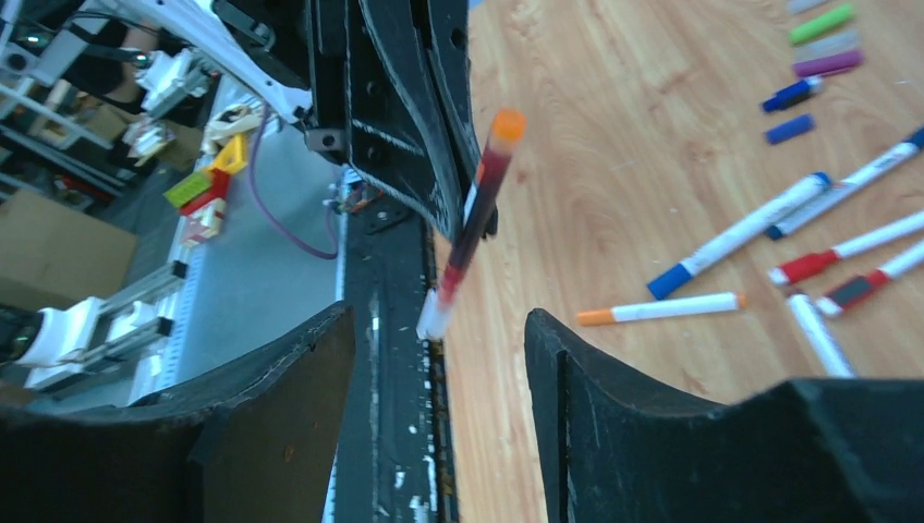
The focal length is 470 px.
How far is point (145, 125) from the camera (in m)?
3.145
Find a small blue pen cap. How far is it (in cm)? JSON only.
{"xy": [671, 280], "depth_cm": 35.3}
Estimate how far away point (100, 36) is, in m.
0.749
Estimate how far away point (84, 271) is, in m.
2.944
